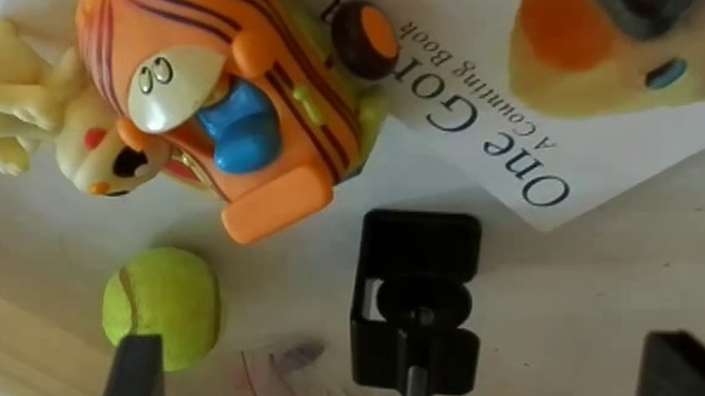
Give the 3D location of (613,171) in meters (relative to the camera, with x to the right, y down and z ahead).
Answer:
(0.103, -0.010, 0.373)

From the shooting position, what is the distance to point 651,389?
16.2 cm

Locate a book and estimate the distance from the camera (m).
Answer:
(669, 22), 0.323 m

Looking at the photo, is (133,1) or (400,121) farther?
(400,121)

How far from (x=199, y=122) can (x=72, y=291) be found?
20.9cm

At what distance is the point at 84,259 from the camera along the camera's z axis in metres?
0.466

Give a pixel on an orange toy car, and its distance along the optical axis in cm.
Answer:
(208, 36), 28.2 cm

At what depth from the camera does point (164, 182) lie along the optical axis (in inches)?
16.48

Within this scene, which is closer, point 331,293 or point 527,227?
point 527,227

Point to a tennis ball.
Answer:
(167, 308)

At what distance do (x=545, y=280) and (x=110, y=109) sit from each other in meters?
0.226

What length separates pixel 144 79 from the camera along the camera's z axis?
0.293 meters

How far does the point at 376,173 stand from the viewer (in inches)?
15.86

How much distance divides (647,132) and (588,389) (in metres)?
0.199

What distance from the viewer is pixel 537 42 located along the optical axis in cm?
33.3

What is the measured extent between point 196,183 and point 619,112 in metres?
0.182

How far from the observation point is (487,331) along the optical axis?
47.8cm

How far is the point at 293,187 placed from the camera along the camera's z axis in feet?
1.013

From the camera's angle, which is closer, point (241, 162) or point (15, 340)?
point (241, 162)

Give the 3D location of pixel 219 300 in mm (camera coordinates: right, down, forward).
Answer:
(-66, 51, 435)
